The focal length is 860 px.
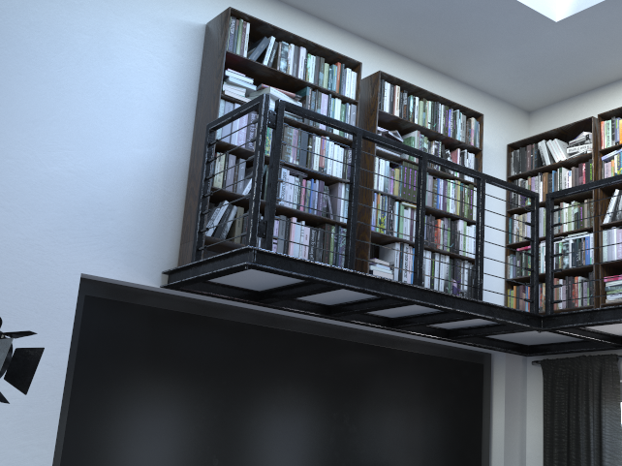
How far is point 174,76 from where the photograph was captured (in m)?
5.30

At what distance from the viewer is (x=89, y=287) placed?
4.88 m

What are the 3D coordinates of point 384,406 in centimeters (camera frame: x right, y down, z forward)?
(51, 121, 595)

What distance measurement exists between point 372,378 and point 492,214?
176cm

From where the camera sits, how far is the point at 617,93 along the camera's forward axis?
21.4ft

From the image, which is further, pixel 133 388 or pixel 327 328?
pixel 327 328

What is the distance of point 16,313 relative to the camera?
4512 mm

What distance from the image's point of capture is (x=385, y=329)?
19.4ft

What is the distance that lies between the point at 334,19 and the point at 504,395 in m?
3.08

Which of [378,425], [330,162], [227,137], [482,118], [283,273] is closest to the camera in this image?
[283,273]

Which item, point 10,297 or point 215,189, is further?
point 215,189

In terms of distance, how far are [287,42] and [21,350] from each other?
2.74 metres

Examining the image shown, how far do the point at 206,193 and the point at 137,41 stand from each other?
1.08 m

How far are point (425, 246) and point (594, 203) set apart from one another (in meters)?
1.34

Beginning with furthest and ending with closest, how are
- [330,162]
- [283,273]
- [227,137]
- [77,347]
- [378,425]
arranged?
[378,425]
[330,162]
[227,137]
[77,347]
[283,273]

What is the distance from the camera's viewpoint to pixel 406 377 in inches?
241

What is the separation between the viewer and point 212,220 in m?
4.98

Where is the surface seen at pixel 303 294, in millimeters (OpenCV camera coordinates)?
(-40, 350, 4936)

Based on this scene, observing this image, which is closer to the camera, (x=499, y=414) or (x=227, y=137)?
(x=227, y=137)

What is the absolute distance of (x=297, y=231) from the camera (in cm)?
531

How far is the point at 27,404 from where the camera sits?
14.6 ft

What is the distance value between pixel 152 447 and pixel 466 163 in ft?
9.88

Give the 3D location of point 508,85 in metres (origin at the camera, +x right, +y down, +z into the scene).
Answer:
(1.58, -1.18, 6.81)
